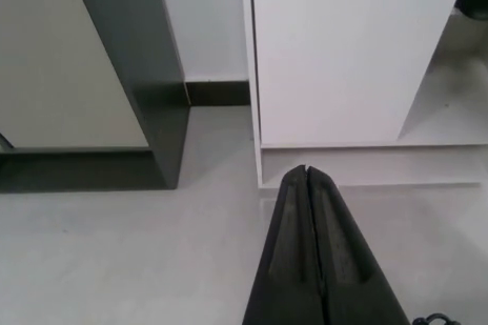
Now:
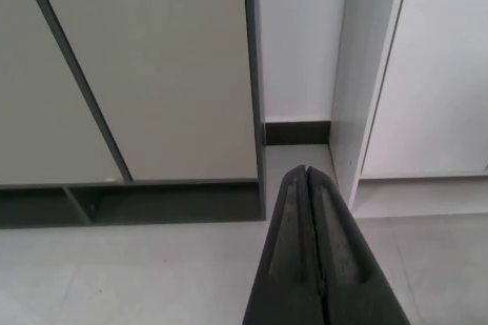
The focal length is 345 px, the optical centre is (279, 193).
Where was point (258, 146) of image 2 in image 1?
[139, 113]
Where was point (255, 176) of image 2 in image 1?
[145, 144]
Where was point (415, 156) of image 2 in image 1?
[316, 125]
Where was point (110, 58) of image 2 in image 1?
out of view
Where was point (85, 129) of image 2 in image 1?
out of view
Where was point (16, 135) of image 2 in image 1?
out of view
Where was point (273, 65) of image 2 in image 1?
[181, 17]
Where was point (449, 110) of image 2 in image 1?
[342, 76]
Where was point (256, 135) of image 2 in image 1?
[132, 105]
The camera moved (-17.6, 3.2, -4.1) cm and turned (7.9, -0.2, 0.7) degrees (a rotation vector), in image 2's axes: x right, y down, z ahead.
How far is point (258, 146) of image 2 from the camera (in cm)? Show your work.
Match in image 1: (139, 113)
Lens distortion: small
Without the rotation = (139, 113) rotated by (-7.9, 0.2, -0.7) degrees = (143, 164)
Parallax in x = 143 − 258 = -115 px
Pixels from centre = 143 − 279 = -136 px
Depth = (focal length × move right − pixels from centre × move ahead) ÷ parallax = (345 × (-17.6) − (-136) × (-4.1)) ÷ (-115) = (-6072 − 557.6) ÷ (-115) = -6629.6 ÷ (-115) = 57.6 cm
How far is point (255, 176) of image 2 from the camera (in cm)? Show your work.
Match in image 1: (145, 144)
Lens distortion: small
Without the rotation = (145, 144) rotated by (-7.9, 0.2, -0.7) degrees = (147, 194)
Parallax in x = 147 − 255 = -108 px
Pixels from centre = 147 − 279 = -132 px
Depth = (focal length × move right − pixels from centre × move ahead) ÷ parallax = (345 × (-17.6) − (-132) × (-4.1)) ÷ (-108) = (-6072 − 541.2) ÷ (-108) = -6613.2 ÷ (-108) = 61.2 cm
